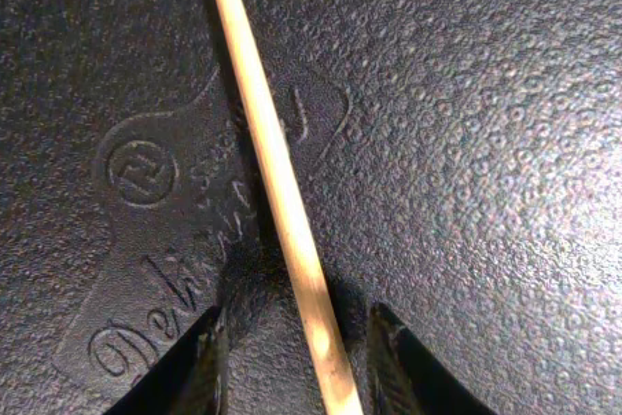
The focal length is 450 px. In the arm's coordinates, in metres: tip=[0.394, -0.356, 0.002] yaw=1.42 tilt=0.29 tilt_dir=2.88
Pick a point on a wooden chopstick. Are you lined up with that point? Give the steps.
Wooden chopstick: pixel (267, 149)
Where the gripper would land: (297, 327)
Gap right in the picture ≈ -0.007 m
Gap up in the picture ≈ 0.038 m
Picture right, in the arm's axes = (cos(yaw), sin(yaw)) = (cos(1.42), sin(1.42)) = (0.150, 0.989)
Picture up, in the arm's axes = (-sin(yaw), cos(yaw)) = (-0.989, 0.150)
Move = gap right × picture right + gap up × picture up = -0.007 × (0.150, 0.989) + 0.038 × (-0.989, 0.150) = (-0.039, -0.001) m
New position = tip + move = (0.394, -0.356) + (-0.039, -0.001) = (0.355, -0.357) m
Distance to move = √((-0.039)² + (-0.001)²) = 0.039 m
Lined up (within 0.02 m)? 0.039 ≥ 0.02, so no
